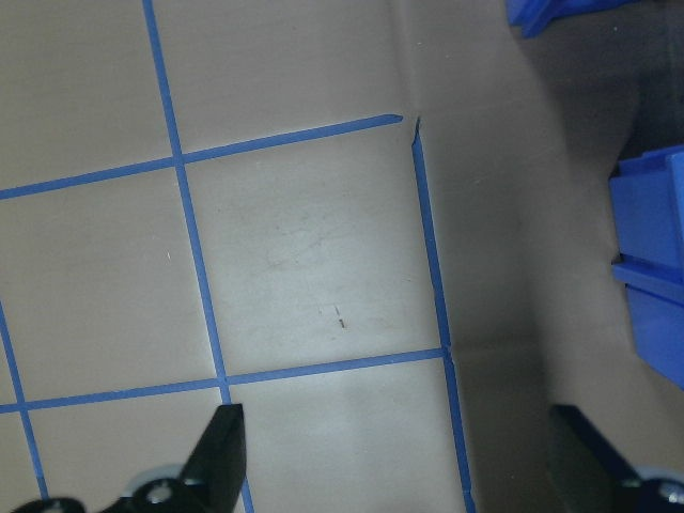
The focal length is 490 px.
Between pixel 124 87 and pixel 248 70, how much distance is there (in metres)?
0.13

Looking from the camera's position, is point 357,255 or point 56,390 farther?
point 56,390

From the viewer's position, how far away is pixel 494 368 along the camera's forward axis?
0.49 meters

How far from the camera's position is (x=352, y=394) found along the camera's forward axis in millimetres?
514

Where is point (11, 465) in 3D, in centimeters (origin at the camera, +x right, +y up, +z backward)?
(-38.8, -24.1, -56.9)

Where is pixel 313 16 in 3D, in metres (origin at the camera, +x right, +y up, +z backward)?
(-0.031, 0.231, -0.474)

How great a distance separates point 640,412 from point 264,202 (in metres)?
0.43

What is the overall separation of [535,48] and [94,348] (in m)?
0.54

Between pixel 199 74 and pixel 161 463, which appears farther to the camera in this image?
pixel 161 463

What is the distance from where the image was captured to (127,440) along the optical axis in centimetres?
54.8

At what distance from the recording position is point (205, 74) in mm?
492

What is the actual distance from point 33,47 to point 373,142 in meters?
0.36

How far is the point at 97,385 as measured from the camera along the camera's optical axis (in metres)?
0.54

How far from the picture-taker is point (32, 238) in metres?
0.53

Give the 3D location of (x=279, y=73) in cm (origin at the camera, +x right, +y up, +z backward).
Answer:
(-6.6, 18.0, -48.4)

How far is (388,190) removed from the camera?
486 mm

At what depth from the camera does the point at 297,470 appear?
53.1cm

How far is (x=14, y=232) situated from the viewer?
53.4 centimetres

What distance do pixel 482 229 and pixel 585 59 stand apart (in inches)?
7.05

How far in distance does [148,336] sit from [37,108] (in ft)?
0.87
